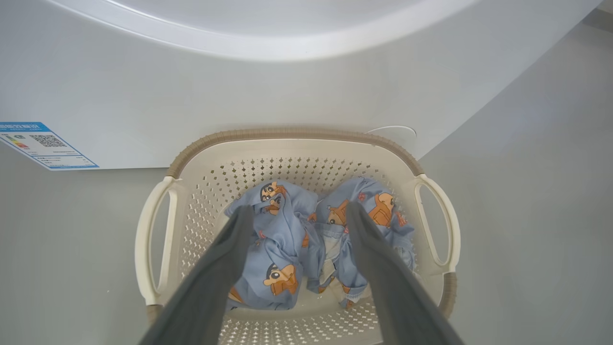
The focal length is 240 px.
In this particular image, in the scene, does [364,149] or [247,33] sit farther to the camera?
[364,149]

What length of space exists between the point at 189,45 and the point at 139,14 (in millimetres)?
34

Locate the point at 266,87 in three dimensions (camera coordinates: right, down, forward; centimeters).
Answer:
(-3.5, -7.0, 21.1)

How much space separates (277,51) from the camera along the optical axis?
186 mm

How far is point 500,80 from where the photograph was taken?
0.758 ft

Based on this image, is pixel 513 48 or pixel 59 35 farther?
pixel 513 48

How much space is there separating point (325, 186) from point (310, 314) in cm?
15.8

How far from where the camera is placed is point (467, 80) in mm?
227

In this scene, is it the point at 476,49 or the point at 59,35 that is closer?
the point at 59,35

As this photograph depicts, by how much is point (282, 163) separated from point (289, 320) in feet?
0.615

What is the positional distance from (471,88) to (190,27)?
0.867ft

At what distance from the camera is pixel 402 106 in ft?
0.832

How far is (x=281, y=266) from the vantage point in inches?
8.46

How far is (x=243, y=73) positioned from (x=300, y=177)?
14.8 centimetres

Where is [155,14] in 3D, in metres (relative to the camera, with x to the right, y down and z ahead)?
(-0.100, -0.101, 0.153)

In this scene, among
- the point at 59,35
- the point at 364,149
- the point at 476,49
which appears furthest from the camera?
the point at 364,149

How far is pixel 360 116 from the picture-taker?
0.860ft

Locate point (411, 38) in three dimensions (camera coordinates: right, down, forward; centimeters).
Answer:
(8.3, -9.9, 18.0)

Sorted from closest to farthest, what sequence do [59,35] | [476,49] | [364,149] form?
[59,35], [476,49], [364,149]

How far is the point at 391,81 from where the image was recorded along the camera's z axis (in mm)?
219

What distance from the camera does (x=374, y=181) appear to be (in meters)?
0.264

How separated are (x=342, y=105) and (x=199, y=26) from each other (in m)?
0.142

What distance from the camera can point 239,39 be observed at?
17.7cm
